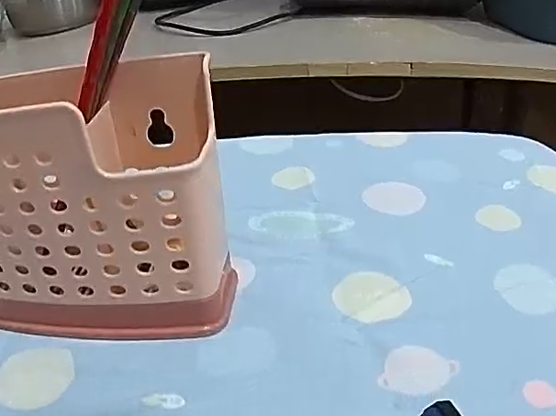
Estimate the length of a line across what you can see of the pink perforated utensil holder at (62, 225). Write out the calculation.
True size ≈ 15.8 cm
Opposite edges: (44, 71), (78, 336)
Size in pixels = √((78 − 44)² + (336 − 71)²) = 267 px
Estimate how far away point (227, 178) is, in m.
0.465
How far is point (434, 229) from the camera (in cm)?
37.1
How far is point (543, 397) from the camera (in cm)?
24.6
